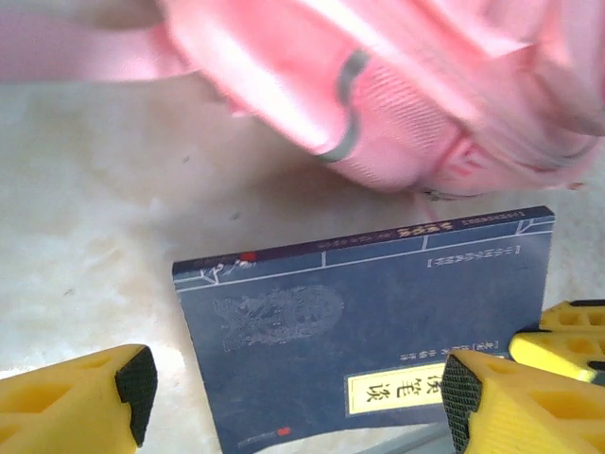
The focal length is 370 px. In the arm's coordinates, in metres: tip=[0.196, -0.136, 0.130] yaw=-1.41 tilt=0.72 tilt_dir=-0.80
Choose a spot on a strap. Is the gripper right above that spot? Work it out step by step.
Strap: pixel (43, 49)
Where the gripper would land: (182, 294)
Offset right in the picture ≈ -0.049 m
Offset up in the picture ≈ 0.106 m
Picture right, in the arm's axes = (cos(yaw), sin(yaw)) = (cos(-1.41), sin(-1.41)) = (0.160, -0.987)
Picture up, in the arm's axes = (-sin(yaw), cos(yaw)) = (0.987, 0.160)
Move = offset right * picture right + offset up * picture up = -0.049 * (0.160, -0.987) + 0.106 * (0.987, 0.160) = (0.097, 0.065) m
Goal = tip + move = (0.196, -0.136) + (0.097, 0.065) = (0.293, -0.071) m
Length of the move = sqrt(0.097^2 + 0.065^2) = 0.117 m
Lined up (within 0.02 m)? 0.117 >= 0.02, so no
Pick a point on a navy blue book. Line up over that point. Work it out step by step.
Navy blue book: pixel (331, 335)
Where the gripper would land: (182, 294)
Offset right in the picture ≈ 0.070 m
Offset up in the picture ≈ -0.026 m
Picture right, in the arm's axes = (cos(yaw), sin(yaw)) = (cos(-1.41), sin(-1.41)) = (0.160, -0.987)
Picture up, in the arm's axes = (-sin(yaw), cos(yaw)) = (0.987, 0.160)
Move = offset right * picture right + offset up * picture up = 0.070 * (0.160, -0.987) + (-0.026) * (0.987, 0.160) = (-0.014, -0.073) m
Goal = tip + move = (0.196, -0.136) + (-0.014, -0.073) = (0.182, -0.209) m
Length of the move = sqrt((-0.014)^2 + (-0.073)^2) = 0.074 m
Lined up already (within 0.02 m)? 0.074 >= 0.02, so no
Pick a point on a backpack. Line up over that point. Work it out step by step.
Backpack: pixel (440, 98)
Where the gripper would land: (182, 294)
Offset right in the picture ≈ 0.102 m
Offset up in the picture ≈ 0.090 m
Picture right, in the arm's axes = (cos(yaw), sin(yaw)) = (cos(-1.41), sin(-1.41)) = (0.160, -0.987)
Picture up, in the arm's axes = (-sin(yaw), cos(yaw)) = (0.987, 0.160)
Move = offset right * picture right + offset up * picture up = 0.102 * (0.160, -0.987) + 0.090 * (0.987, 0.160) = (0.105, -0.086) m
Goal = tip + move = (0.196, -0.136) + (0.105, -0.086) = (0.301, -0.222) m
Length of the move = sqrt(0.105^2 + (-0.086)^2) = 0.136 m
Lined up already (within 0.02 m)? 0.136 >= 0.02, so no
